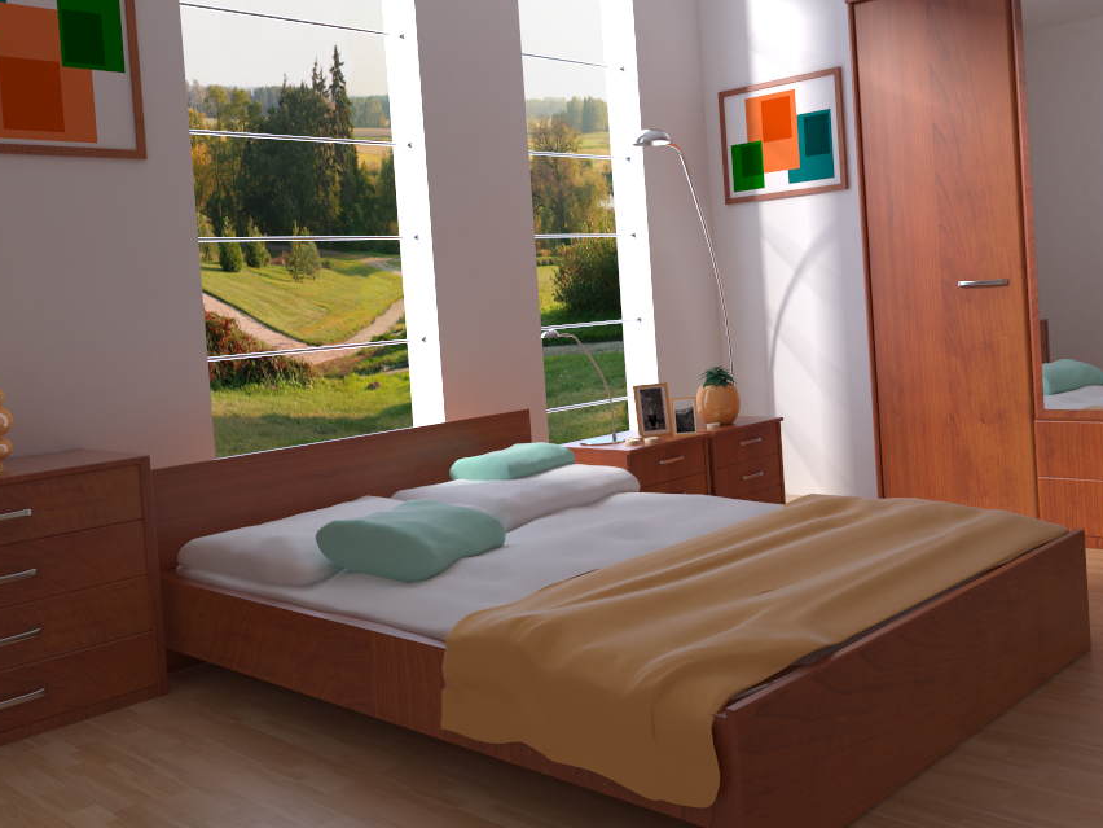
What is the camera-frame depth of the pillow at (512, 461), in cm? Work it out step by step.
Opposite edges: (451, 478), (569, 449)
Physical size parallel to the image plane ≈ 39.7 cm
Size in pixels = √((569 − 451)² + (478 − 449)²) = 122 px
Focal length ≈ 1150 px
Depth = focal length × physical size / size in pixels = 1150 × 39.7 / 122 = 374.2 cm
